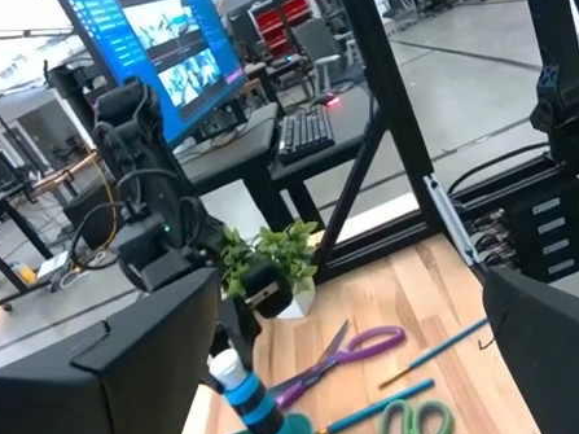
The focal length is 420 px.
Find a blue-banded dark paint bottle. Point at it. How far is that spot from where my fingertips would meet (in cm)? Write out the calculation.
Where the fingertips would meet: at (354, 283), depth ≈ 11.0 cm
Blue-banded dark paint bottle: at (248, 395), depth ≈ 36.6 cm
Forward = object depth - fingertip depth = 36.6 - 11.0 = 25.6 cm
Right of the fingertips ≈ -6.9 cm
Down from the fingertips ≈ 14.4 cm
Distance = sqrt(forward^2 + right^2 + down^2) = sqrt(25.6^2 + (-6.9)^2 + 14.4^2) = 30.2 cm
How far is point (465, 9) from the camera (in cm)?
589.6
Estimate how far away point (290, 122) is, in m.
1.42
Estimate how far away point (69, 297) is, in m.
3.77
